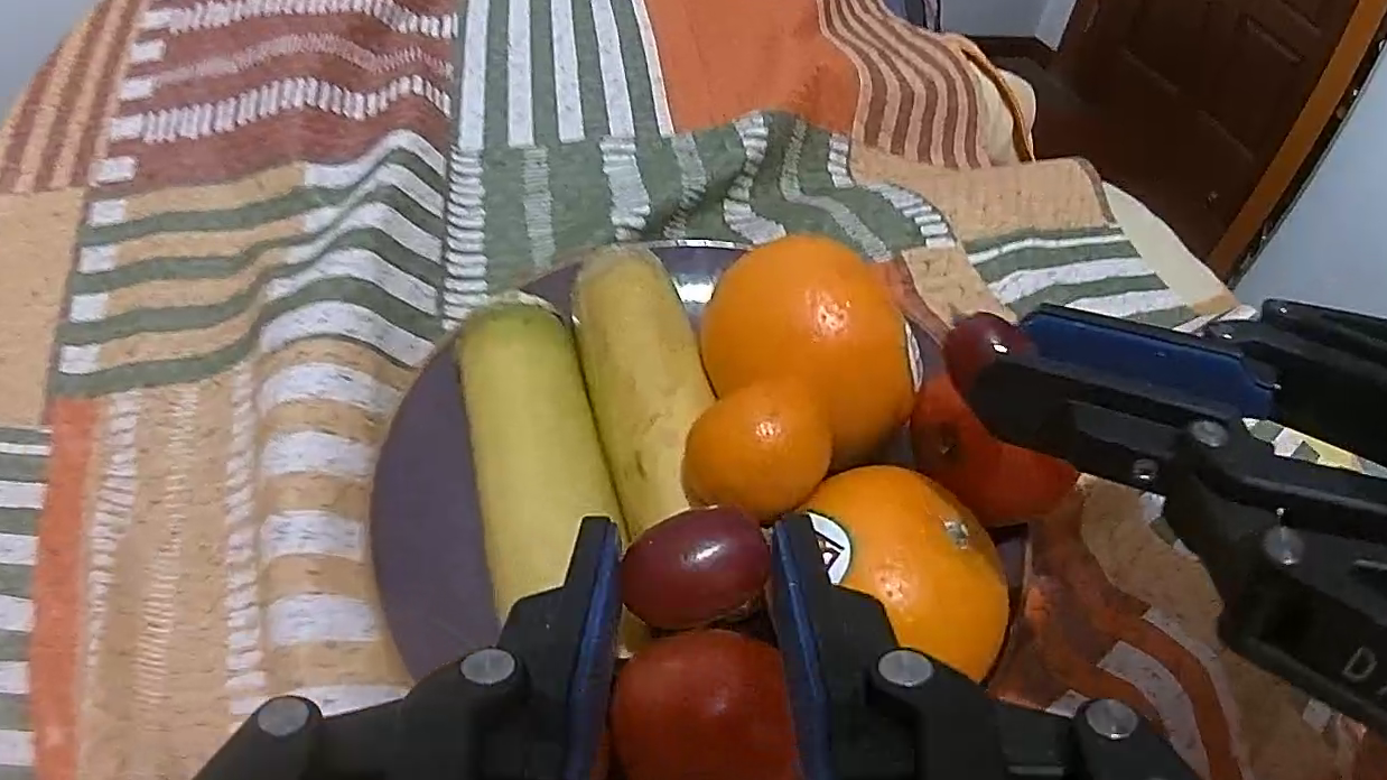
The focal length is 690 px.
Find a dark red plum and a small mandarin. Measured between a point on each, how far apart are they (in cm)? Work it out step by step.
Dark red plum: at (696, 566), depth ≈ 11.4 cm
Small mandarin: at (756, 447), depth ≈ 14.8 cm
Gap across the image ≈ 2.1 cm
Depth gap = 14.8 - 11.4 = 3.4 cm
Straight-line distance = √(gap across the image² + depth gap²) = √(2.1² + 3.4²) = 4.0 cm
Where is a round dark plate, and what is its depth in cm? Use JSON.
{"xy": [431, 514], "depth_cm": 17.8}
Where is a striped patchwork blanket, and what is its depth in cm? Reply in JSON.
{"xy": [250, 198], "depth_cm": 24.7}
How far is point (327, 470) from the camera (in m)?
0.173
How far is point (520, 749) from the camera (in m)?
0.067
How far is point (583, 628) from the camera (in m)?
0.089
